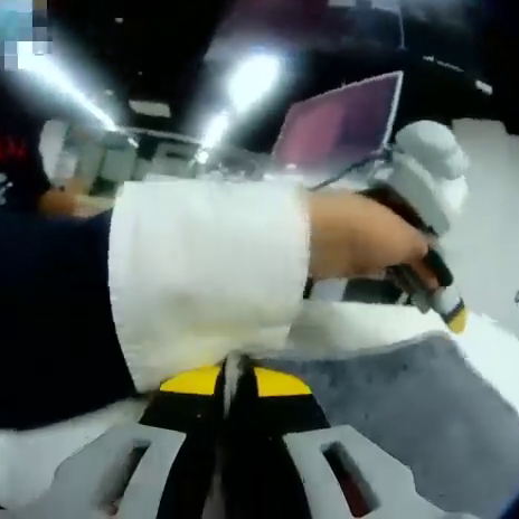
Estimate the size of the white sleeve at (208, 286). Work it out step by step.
Physical span ≈ 9.2 cm
Edges: (208, 181), (208, 364)
Span in the image = 364 - 181 = 183 px
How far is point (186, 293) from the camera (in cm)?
10.2
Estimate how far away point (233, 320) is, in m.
0.11
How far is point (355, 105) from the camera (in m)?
0.28
